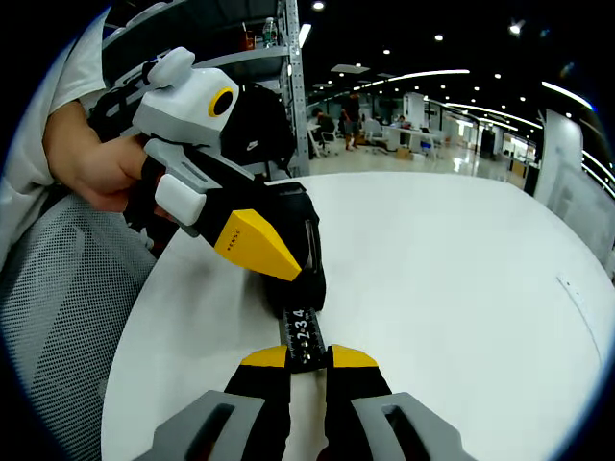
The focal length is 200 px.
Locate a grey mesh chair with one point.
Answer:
[58,317]

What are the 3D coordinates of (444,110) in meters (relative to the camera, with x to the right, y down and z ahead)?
(3.526, -3.502, 3.643)

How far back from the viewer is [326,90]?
4456mm

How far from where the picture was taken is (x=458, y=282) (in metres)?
0.168

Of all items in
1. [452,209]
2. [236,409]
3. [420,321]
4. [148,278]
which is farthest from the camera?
[452,209]

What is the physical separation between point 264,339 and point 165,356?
0.310ft

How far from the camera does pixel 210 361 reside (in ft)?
0.410

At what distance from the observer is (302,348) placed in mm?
119

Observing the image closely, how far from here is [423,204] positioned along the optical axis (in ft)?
1.066

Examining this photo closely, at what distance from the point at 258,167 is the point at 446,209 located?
0.936 meters

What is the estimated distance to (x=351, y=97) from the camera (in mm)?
4492

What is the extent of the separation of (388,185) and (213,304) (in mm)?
399

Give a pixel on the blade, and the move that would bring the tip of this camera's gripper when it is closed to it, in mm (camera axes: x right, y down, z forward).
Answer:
[304, 331], offset (-9, 0, 6)

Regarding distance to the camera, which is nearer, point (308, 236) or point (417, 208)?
point (308, 236)

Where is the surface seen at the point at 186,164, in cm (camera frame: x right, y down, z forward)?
(-7.9, -5.0, 10.5)

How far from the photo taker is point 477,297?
5.82 inches

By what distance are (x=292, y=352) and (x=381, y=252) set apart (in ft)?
0.511

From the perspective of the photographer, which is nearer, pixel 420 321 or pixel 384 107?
pixel 420 321

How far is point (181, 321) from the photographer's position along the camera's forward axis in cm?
15.6
